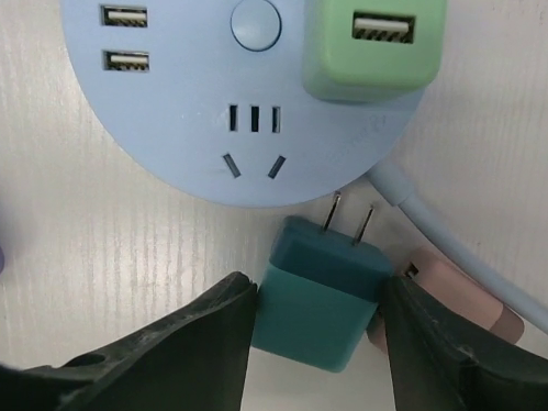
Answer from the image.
To get the green plug at pixel column 376, row 21 sliding toward the round blue socket hub at pixel column 204, row 101, which side of it do I hit, right or left, camera view?

right

Would a camera move just long enough to touch the green plug at pixel column 376, row 21 be too short to touch the round blue socket hub at pixel column 204, row 101?

yes

If a cord tied at the lens exactly reached the round blue socket hub at pixel column 204, row 101, would it be too short for the green plug at pixel column 376, row 21?

no

Which direction, right or left in the image, do you nudge the teal plug at pixel column 324, row 279 to move it farther from the round blue socket hub at pixel column 204, row 101?

right

Should a person facing the camera turn right to look at the green plug at pixel column 376, row 21?

no

